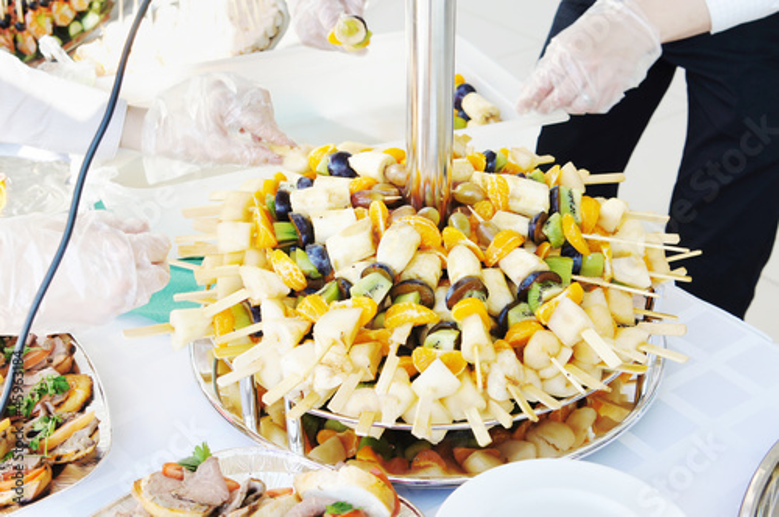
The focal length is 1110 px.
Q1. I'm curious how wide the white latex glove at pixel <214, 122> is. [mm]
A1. roughly 104 millimetres

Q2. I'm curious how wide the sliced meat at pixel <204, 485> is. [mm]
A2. roughly 38 millimetres

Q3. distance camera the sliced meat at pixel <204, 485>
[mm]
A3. roughly 847 millimetres

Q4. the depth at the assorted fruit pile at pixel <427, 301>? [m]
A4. roughly 0.972 metres

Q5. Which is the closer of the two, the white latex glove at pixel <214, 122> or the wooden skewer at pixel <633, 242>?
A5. the wooden skewer

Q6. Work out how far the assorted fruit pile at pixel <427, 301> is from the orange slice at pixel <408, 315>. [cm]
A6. roughly 3.9 centimetres

